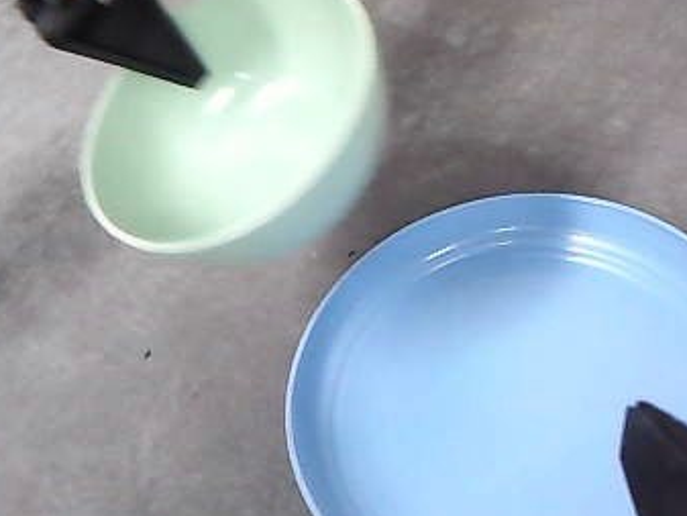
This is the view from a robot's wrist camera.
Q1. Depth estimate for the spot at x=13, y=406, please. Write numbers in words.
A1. four hundred ninety-three millimetres

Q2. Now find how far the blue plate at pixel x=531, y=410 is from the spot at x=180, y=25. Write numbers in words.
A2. two hundred thirty-seven millimetres

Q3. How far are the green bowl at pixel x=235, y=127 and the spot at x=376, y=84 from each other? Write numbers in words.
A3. one hundred six millimetres

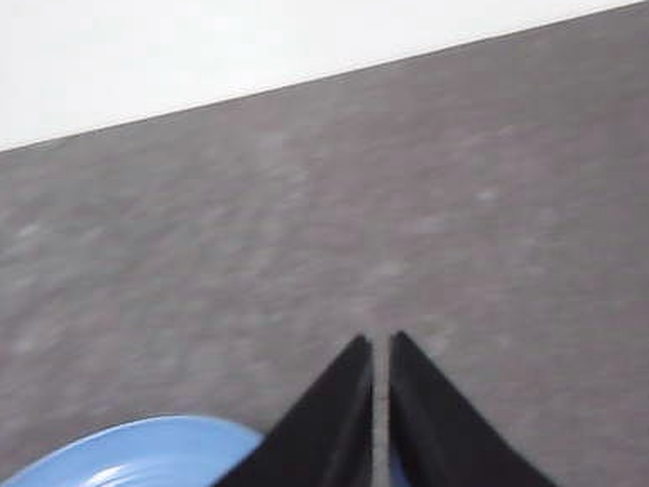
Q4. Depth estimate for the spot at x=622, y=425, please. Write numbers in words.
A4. three hundred twenty-nine millimetres

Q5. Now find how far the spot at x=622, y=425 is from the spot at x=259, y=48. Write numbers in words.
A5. five hundred forty-six millimetres

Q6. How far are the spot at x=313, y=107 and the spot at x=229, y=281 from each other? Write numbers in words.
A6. two hundred fifty-seven millimetres

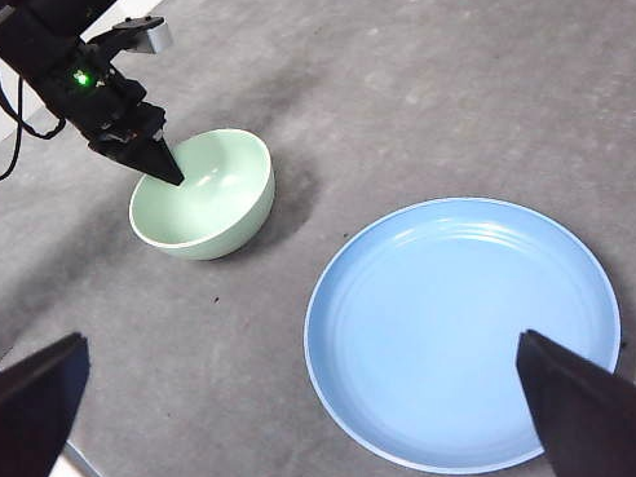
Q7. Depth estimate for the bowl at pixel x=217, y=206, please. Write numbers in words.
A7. five hundred fifty-eight millimetres

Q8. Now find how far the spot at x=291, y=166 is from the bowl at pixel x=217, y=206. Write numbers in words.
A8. eighty-one millimetres

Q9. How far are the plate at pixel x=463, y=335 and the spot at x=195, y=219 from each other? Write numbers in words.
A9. two hundred seventy-nine millimetres

